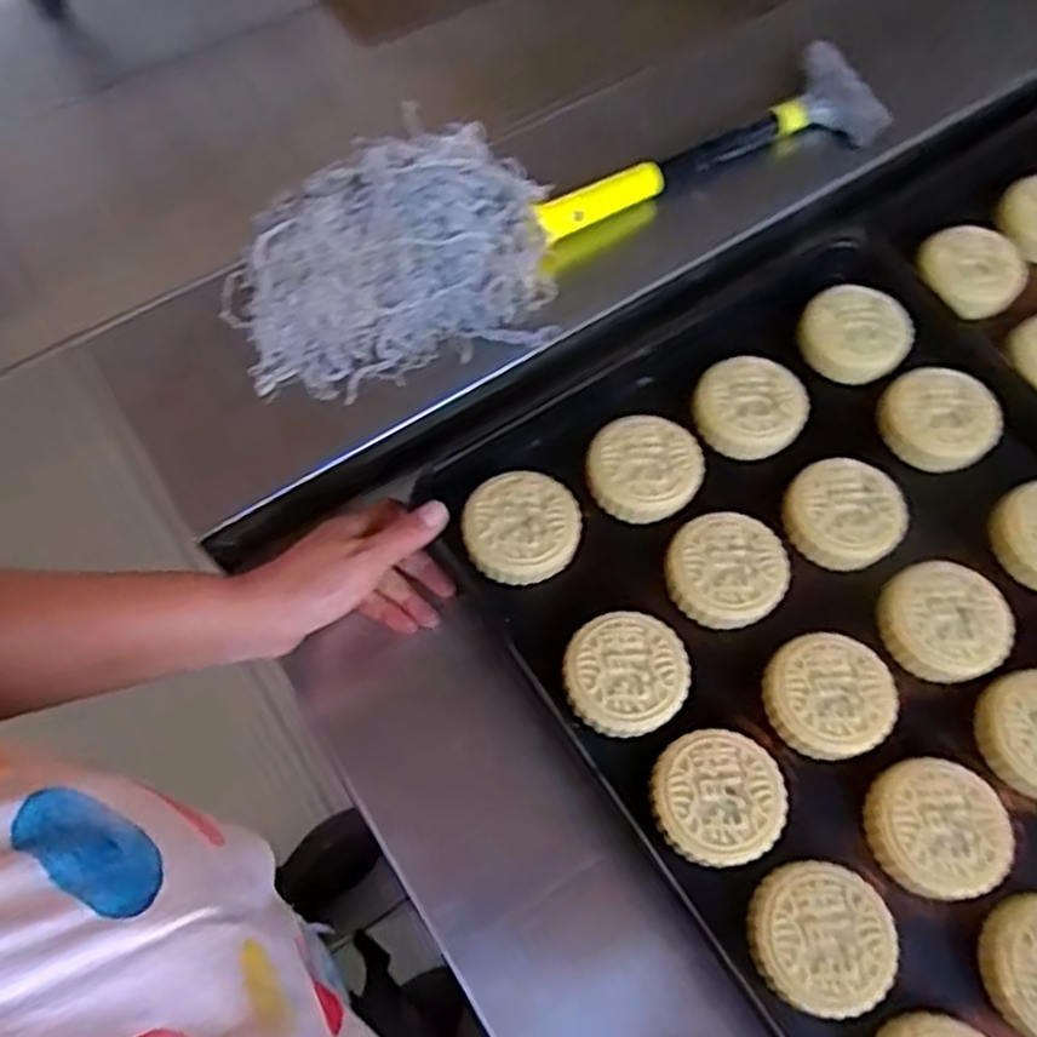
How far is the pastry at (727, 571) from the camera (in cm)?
53.7
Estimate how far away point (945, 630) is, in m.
0.515
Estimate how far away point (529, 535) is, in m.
0.528
